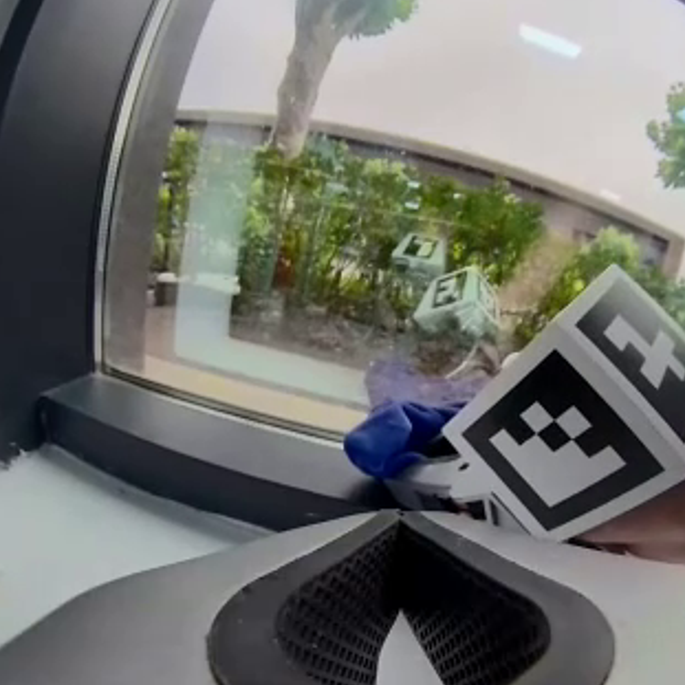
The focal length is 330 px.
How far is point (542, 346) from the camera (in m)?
0.097
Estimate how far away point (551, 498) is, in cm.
10.4
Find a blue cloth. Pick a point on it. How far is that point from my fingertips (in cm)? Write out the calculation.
Where the fingertips would meet: at (414, 500), depth ≈ 11.0 cm
Blue cloth: at (386, 443), depth ≈ 21.4 cm
Forward = object depth − fingertip depth = 21.4 − 11.0 = 10.4 cm
Right of the fingertips ≈ -1.1 cm
Down from the fingertips ≈ 1.0 cm
Total distance = √(forward² + right² + down²) = √(10.4² + (-1.1)² + 1.0²) = 10.5 cm
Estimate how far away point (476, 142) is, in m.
0.289
